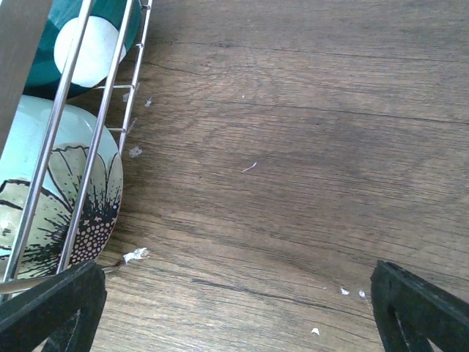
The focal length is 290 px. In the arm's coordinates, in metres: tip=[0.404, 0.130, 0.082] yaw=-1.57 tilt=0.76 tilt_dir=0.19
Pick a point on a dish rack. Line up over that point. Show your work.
Dish rack: pixel (17, 12)
Going straight down, the gripper lands at: (259, 274)
Offset right in the image ≈ -0.061 m
Offset up in the image ≈ 0.078 m
Image right, in the arm's axes = (cos(yaw), sin(yaw)) = (cos(-1.57), sin(-1.57)) = (0.001, -1.000)
Image up, in the arm's axes = (-sin(yaw), cos(yaw)) = (1.000, 0.001)
Move = offset right × image right + offset up × image up = -0.061 × (0.001, -1.000) + 0.078 × (1.000, 0.001) = (0.078, 0.061) m
New position = tip + move = (0.404, 0.130) + (0.078, 0.061) = (0.482, 0.191) m
Length of the move = √(0.078² + 0.061²) = 0.099 m
Lined up to begin with (within 0.02 m)? 0.099 ≥ 0.02, so no
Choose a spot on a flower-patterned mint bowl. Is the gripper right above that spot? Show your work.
Flower-patterned mint bowl: pixel (61, 186)
Going straight down, the gripper lands at: (259, 274)
Offset right in the image ≈ -0.082 m
Offset up in the image ≈ 0.038 m
Image right, in the arm's axes = (cos(yaw), sin(yaw)) = (cos(-1.57), sin(-1.57)) = (0.001, -1.000)
Image up, in the arm's axes = (-sin(yaw), cos(yaw)) = (1.000, 0.001)
Move = offset right × image right + offset up × image up = -0.082 × (0.001, -1.000) + 0.038 × (1.000, 0.001) = (0.038, 0.082) m
New position = tip + move = (0.404, 0.130) + (0.038, 0.082) = (0.442, 0.212) m
Length of the move = √(0.038² + 0.082²) = 0.090 m
Lined up (within 0.02 m)? 0.090 ≥ 0.02, so no
